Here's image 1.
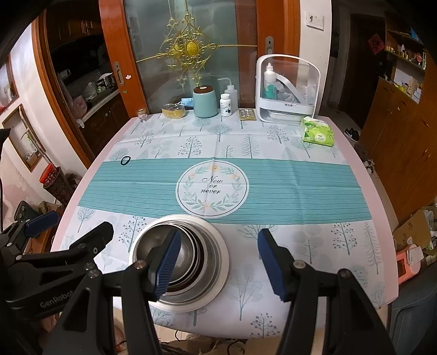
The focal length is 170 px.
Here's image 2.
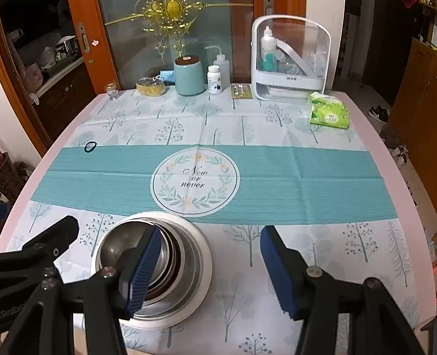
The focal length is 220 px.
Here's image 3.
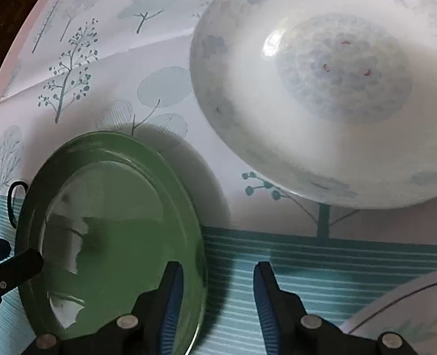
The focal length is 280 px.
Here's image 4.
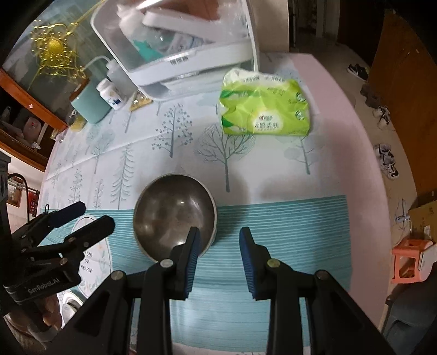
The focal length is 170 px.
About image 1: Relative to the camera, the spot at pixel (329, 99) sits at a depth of 239 centimeters.
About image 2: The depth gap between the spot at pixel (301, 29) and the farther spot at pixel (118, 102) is 17 centimeters.
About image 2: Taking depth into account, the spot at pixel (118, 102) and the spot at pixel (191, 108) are 33 centimeters apart.
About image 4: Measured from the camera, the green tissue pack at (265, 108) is 20 centimeters away.
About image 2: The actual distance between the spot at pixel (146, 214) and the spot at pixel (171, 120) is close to 35 centimeters.
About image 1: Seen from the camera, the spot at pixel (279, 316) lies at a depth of 24 centimeters.
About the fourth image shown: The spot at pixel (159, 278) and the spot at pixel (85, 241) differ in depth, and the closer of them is the spot at pixel (159, 278).
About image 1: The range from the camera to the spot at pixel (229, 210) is 41 centimeters.
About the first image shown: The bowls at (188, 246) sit 27 centimeters from the camera.
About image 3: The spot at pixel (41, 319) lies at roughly 16 centimeters from the camera.
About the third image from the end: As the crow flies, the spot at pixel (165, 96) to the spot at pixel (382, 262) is 84 centimeters.
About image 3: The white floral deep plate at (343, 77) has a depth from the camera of 14 centimeters.
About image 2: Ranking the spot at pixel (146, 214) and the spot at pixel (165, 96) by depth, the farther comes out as the spot at pixel (165, 96).
